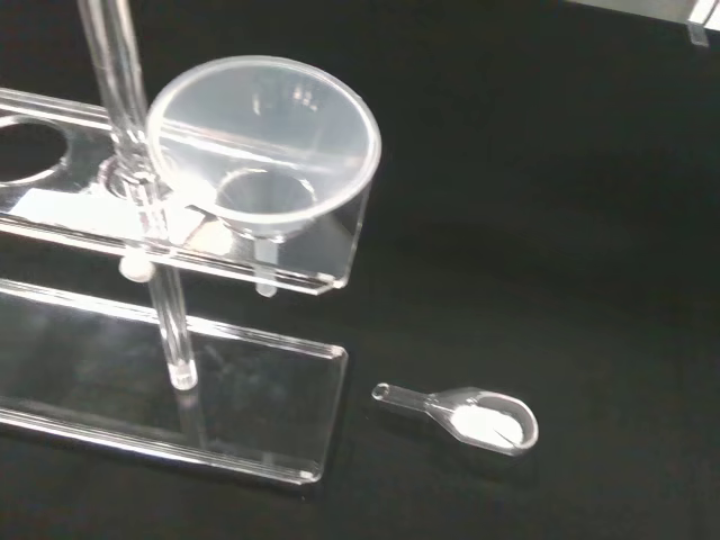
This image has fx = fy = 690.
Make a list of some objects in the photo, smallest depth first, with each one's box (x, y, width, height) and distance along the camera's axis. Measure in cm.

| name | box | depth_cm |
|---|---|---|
| clear acrylic funnel stand | [0, 0, 380, 485] | 30.8 |
| clear plastic funnel | [147, 56, 233, 186] | 30.8 |
| white powder | [450, 405, 74, 44] | 44.6 |
| clear glass weighing scoop | [372, 384, 167, 72] | 44.8 |

